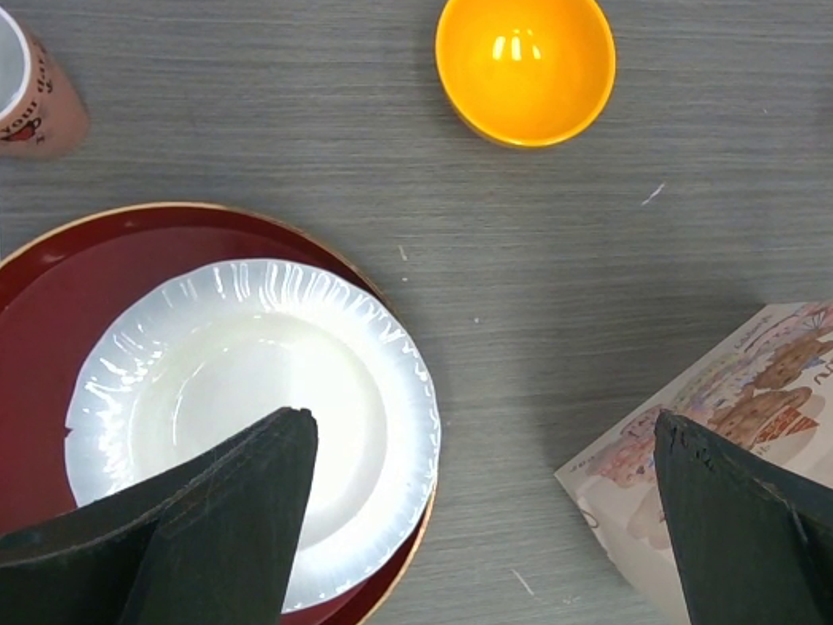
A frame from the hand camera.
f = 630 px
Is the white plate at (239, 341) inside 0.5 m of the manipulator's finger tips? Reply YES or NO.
YES
